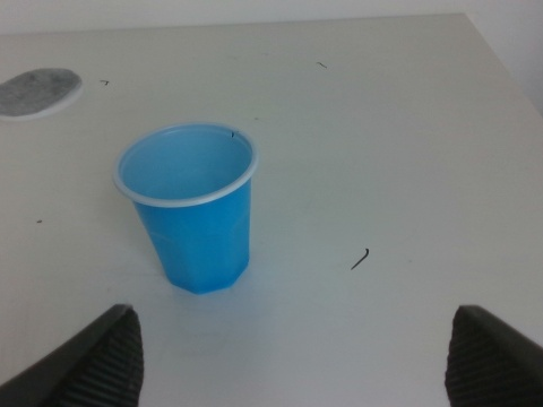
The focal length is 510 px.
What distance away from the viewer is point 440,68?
1.644 ft

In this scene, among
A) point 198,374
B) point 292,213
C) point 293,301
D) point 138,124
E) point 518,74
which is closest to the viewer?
point 198,374

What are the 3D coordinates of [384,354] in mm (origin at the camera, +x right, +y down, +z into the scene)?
(57, 76, 260)

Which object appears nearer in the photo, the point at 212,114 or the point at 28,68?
the point at 212,114

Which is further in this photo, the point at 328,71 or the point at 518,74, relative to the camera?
the point at 518,74

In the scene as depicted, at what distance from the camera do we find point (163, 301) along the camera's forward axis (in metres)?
0.294

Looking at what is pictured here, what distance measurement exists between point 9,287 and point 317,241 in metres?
0.189

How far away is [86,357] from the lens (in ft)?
0.290

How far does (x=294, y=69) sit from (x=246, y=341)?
1.066 ft

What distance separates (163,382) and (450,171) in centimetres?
24.7

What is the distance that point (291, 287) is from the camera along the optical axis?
0.972ft

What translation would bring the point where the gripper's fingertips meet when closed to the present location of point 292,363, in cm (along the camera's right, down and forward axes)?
(0.4, 4.9, 14.0)

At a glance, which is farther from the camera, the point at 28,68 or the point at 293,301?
the point at 28,68

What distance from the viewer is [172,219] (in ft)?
0.805

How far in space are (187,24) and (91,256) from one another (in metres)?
0.385

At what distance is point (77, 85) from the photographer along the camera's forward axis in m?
0.500

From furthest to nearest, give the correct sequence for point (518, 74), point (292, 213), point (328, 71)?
point (518, 74), point (328, 71), point (292, 213)

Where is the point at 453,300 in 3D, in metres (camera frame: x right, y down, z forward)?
(0.100, 0.053, 0.284)

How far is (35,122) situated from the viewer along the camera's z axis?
18.05 inches

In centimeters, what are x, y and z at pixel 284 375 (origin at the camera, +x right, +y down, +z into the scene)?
(0.6, 8.5, 25.3)

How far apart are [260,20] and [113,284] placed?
0.418 metres

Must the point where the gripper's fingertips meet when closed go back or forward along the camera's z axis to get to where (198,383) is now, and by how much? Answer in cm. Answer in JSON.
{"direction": "forward", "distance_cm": 13.4}

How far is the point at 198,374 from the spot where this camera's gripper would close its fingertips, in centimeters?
15.4

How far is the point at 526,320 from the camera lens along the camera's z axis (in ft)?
0.889

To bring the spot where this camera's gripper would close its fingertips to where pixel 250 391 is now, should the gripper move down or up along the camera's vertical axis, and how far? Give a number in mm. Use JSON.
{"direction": "down", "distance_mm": 60}

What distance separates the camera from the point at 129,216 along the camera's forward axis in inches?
13.92

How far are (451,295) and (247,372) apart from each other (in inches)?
4.76
